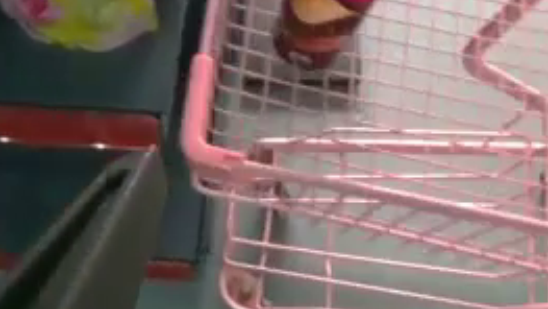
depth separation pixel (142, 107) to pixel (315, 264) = 41.6 centimeters
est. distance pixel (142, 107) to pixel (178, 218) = 38.2 centimeters
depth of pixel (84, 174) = 108.3 centimeters
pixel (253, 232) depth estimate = 110.7 centimeters
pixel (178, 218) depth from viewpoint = 105.9 centimeters
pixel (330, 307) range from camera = 110.2 centimeters
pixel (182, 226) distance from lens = 105.9 centimeters
